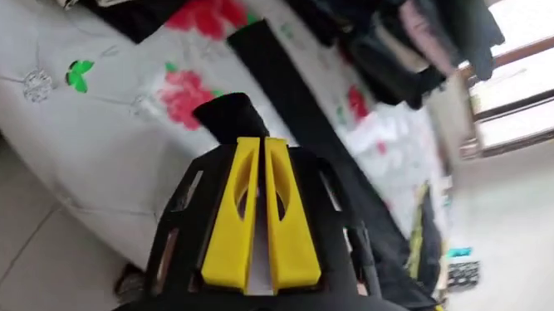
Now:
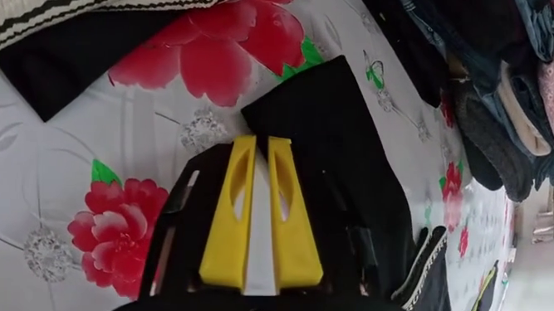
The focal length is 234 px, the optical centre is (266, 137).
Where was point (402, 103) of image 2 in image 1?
[306, 46]
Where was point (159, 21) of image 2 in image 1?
[183, 0]
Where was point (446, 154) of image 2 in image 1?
[347, 81]
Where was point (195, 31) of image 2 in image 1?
[198, 6]
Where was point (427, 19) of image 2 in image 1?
out of view
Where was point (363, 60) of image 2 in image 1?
[278, 21]
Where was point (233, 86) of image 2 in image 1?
[219, 31]
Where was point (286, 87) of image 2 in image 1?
[241, 32]
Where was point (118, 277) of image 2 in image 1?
[183, 116]
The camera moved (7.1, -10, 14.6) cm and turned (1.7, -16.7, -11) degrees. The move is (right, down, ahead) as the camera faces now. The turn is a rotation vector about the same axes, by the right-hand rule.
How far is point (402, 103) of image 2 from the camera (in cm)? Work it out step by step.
Match in image 1: (306, 46)
Lens distortion: too large to triangulate
Depth ≈ 25.5 cm
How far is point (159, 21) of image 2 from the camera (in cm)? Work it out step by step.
Match in image 1: (183, 0)
Lens distortion: too large to triangulate
Depth ≈ 12.2 cm
